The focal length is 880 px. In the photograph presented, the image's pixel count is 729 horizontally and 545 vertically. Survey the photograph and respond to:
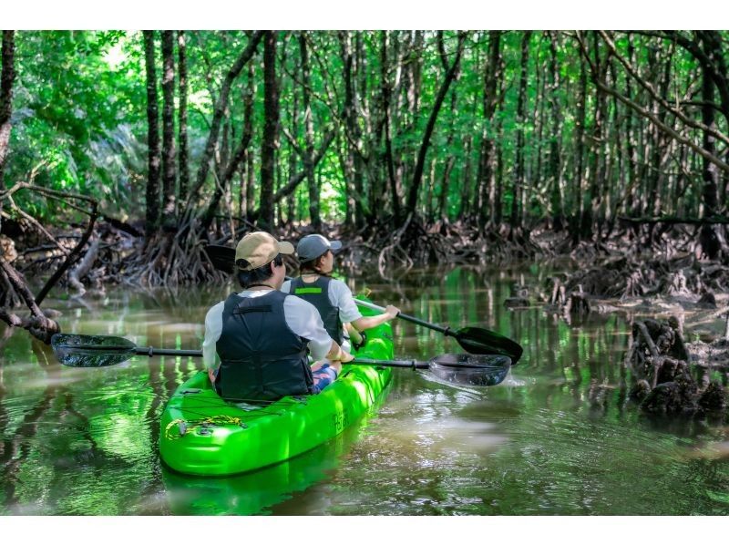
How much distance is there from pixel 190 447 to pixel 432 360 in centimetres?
181

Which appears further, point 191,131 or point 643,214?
point 191,131

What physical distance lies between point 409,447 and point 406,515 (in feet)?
3.46

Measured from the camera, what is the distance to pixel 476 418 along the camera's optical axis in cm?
527

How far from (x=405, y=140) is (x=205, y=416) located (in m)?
13.2

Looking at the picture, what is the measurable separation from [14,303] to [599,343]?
251 inches

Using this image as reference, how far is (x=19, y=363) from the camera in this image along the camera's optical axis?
7.24m

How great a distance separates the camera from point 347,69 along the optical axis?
1681 cm

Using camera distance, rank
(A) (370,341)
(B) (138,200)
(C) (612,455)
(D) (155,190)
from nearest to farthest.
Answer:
(C) (612,455) < (A) (370,341) < (D) (155,190) < (B) (138,200)

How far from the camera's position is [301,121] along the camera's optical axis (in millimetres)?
25547

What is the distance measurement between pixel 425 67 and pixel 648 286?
11878 mm

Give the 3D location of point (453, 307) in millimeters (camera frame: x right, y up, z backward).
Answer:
(1047, -413, -10328)

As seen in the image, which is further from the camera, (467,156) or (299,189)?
(299,189)

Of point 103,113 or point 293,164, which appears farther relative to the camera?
point 293,164

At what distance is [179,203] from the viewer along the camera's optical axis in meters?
14.3

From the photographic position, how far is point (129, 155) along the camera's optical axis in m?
25.9

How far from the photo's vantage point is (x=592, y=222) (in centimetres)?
1922

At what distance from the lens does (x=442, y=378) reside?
17.7 feet

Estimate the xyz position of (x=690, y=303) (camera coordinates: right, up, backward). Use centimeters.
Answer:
(360, -34, -969)

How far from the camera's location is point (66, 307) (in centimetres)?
1075

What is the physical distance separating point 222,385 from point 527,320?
5185 millimetres

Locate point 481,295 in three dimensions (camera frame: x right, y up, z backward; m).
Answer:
(1.56, -0.31, -11.67)

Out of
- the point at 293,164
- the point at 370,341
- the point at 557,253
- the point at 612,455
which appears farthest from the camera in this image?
the point at 293,164
